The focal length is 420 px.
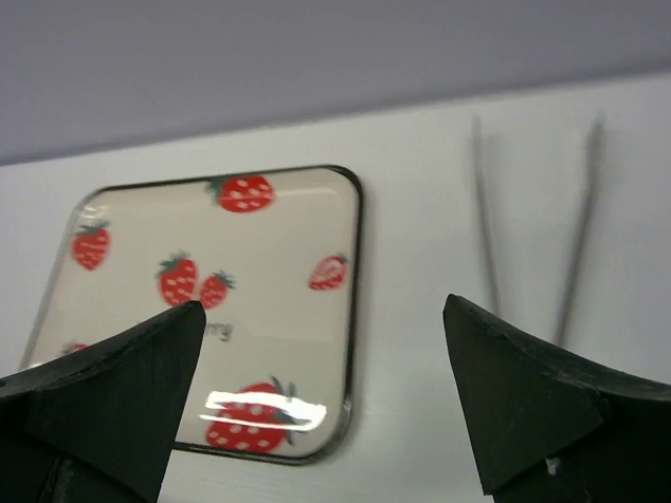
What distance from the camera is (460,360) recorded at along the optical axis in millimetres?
130

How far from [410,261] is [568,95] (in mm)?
208

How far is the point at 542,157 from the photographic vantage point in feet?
1.167

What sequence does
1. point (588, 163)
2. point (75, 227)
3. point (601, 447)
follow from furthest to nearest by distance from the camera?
point (75, 227)
point (588, 163)
point (601, 447)

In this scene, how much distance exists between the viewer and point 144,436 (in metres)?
0.104

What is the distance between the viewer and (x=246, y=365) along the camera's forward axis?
1.197ft

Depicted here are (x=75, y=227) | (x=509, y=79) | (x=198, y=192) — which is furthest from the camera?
(x=75, y=227)

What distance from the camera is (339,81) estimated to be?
0.401 metres

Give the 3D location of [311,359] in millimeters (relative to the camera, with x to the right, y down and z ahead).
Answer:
(-20, 90, 348)

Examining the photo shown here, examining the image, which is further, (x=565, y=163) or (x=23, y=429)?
(x=565, y=163)

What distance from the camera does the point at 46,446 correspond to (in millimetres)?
70

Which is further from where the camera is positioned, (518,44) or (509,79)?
(509,79)

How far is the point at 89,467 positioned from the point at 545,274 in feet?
1.039

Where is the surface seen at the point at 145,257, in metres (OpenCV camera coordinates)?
(-0.203, 0.006, 0.446)

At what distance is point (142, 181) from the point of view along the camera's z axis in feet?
1.620

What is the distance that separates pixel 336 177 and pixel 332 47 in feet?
0.374

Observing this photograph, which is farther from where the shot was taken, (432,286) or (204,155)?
(204,155)

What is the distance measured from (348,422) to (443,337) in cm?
9.8

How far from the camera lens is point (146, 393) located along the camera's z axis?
10.5 cm

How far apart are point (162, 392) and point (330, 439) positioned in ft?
0.763

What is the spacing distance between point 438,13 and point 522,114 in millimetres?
120

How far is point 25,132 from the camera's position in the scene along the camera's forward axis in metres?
0.517

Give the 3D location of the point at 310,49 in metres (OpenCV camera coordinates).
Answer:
(-0.022, -0.178, 0.368)
